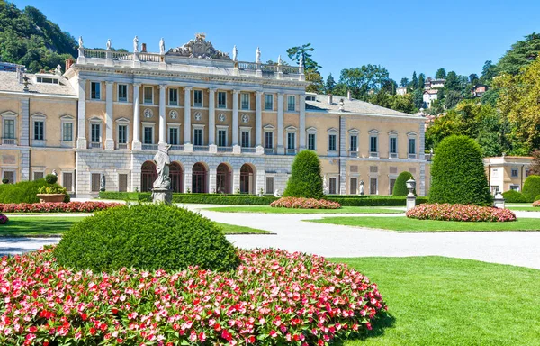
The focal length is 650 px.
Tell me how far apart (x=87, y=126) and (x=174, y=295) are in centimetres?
5292

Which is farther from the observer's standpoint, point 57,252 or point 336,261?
point 336,261

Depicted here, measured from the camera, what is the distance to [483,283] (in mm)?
10109

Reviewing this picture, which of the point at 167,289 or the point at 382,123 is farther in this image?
the point at 382,123

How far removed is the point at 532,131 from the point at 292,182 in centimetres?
3143

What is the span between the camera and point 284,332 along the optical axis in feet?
21.3

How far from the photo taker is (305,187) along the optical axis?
37.8 metres

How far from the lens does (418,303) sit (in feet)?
28.2

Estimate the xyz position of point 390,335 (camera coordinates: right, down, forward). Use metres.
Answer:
(1.34, 1.81, 7.21)

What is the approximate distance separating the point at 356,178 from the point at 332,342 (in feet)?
198

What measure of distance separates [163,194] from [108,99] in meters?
34.4

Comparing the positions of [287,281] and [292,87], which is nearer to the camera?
[287,281]

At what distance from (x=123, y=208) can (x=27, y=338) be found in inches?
110

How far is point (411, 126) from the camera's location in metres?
69.6

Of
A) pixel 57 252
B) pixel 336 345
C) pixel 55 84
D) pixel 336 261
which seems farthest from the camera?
pixel 55 84

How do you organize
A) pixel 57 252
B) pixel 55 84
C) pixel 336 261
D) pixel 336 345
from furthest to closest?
pixel 55 84, pixel 336 261, pixel 57 252, pixel 336 345

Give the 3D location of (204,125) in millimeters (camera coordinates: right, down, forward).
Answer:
(-6244, -4521, 61969)

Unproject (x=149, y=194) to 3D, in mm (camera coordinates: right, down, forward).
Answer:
(-8668, 1526, 46719)

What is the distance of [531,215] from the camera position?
31891 mm

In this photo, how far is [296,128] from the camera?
6456 centimetres

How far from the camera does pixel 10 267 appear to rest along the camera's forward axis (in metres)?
8.12

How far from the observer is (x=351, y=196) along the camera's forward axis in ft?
163

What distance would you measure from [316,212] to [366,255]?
61.7 feet
